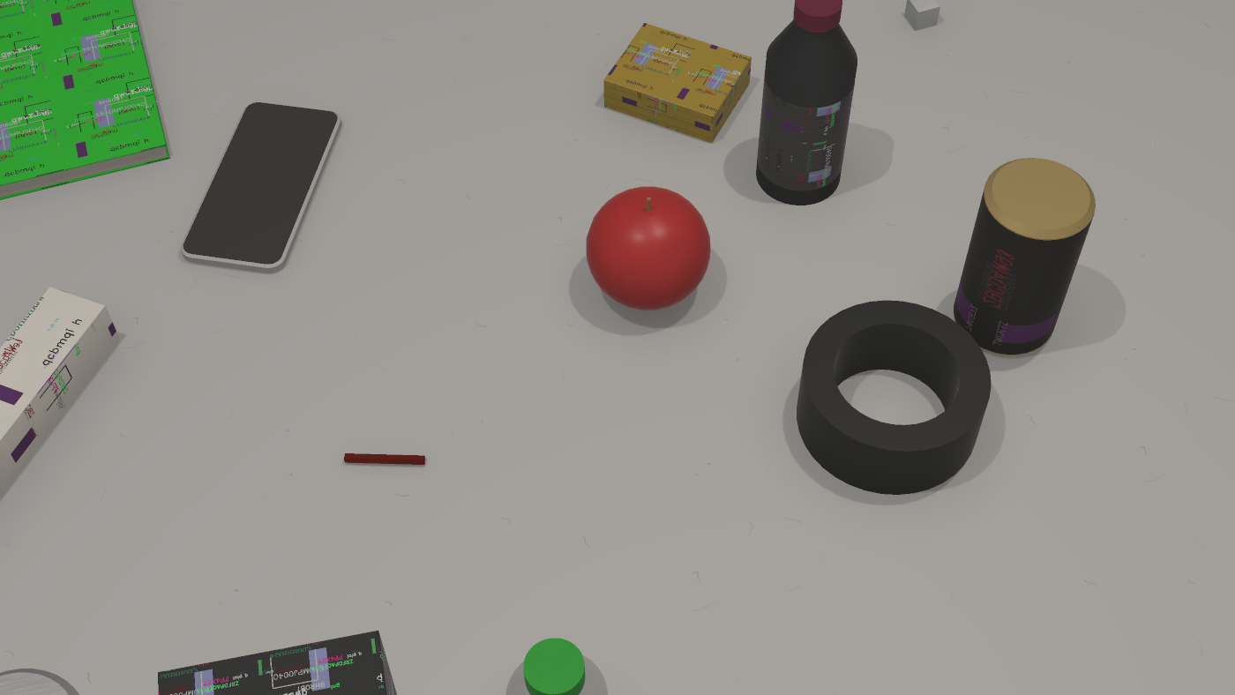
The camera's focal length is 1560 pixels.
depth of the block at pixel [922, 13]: 1.190 meters.
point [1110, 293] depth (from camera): 1.045 meters.
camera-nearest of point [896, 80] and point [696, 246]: Point [696, 246].
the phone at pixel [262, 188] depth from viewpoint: 1.098 meters.
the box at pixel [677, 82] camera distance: 1.130 meters.
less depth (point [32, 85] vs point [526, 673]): Point [526, 673].
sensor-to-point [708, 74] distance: 1.135 meters.
